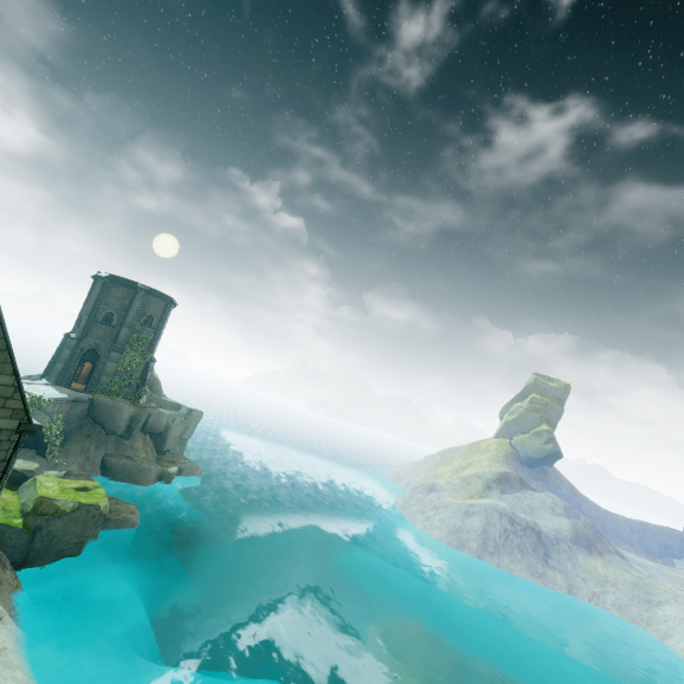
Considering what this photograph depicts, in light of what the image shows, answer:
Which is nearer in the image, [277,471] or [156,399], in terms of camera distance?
[156,399]

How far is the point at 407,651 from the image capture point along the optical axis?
28.4 m

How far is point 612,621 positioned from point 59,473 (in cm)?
4215

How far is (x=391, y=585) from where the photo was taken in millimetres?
33828

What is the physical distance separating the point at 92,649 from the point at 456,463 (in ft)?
194

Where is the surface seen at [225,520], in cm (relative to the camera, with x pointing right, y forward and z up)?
(-1331, 4389, -2031)

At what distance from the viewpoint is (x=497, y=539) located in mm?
37957

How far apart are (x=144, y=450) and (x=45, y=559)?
57.3 feet

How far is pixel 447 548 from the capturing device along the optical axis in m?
37.6

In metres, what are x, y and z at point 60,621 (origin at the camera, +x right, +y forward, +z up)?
(-10.60, 14.59, -10.55)

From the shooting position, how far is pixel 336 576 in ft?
113

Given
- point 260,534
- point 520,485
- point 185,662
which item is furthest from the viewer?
point 520,485

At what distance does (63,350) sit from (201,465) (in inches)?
2006

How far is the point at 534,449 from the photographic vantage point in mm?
61635

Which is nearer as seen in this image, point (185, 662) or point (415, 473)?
point (185, 662)

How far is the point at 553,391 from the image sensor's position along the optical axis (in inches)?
2696

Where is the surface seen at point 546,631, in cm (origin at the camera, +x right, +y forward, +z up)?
(1520, 2918, -2153)

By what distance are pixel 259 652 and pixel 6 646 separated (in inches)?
671

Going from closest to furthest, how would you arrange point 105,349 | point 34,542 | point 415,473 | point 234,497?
1. point 34,542
2. point 105,349
3. point 234,497
4. point 415,473

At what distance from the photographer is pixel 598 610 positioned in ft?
109

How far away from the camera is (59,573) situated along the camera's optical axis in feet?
57.2

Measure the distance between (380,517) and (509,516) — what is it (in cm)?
1529

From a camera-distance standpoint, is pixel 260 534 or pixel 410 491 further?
pixel 410 491
